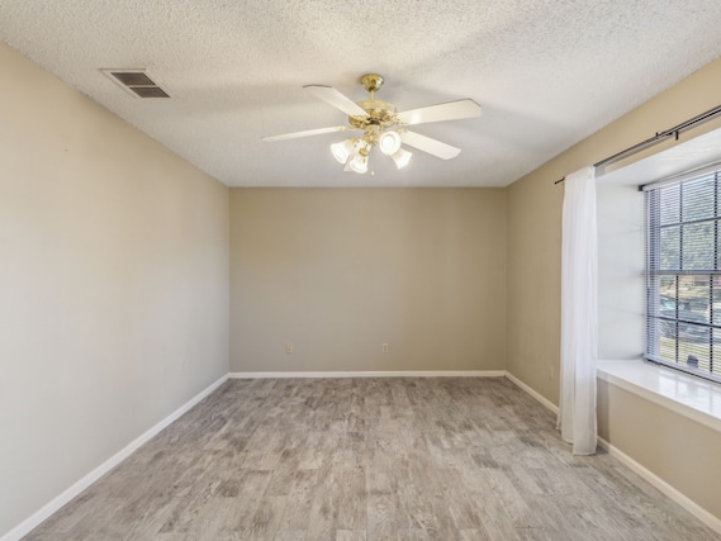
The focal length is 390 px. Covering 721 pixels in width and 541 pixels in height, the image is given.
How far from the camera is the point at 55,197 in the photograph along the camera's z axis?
7.68 feet

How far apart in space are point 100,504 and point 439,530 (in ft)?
6.56

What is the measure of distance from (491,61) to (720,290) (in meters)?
2.35

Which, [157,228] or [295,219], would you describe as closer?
[157,228]

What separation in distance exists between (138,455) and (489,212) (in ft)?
15.1

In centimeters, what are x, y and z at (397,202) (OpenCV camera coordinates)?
(50, -92, 523)

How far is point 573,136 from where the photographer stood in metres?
3.18

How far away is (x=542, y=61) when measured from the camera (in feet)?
6.74

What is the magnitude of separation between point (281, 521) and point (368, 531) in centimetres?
49

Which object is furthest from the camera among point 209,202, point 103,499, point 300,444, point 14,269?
point 209,202

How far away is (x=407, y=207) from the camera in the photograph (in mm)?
5232

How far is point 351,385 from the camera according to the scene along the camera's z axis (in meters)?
4.80

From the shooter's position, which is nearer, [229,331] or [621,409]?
[621,409]

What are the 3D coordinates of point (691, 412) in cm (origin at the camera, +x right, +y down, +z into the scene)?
(193, 83, 223)

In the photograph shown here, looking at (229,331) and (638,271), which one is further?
(229,331)

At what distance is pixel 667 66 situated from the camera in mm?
2073

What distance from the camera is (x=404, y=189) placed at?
207 inches

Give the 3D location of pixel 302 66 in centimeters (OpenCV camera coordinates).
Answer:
(-31, -111, 214)

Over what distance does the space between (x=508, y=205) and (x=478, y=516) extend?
12.8ft

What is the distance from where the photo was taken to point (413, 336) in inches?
206

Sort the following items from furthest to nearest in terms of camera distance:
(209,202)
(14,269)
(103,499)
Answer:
(209,202)
(103,499)
(14,269)

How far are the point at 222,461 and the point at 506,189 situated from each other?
450cm

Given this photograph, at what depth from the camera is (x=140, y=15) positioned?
176 cm
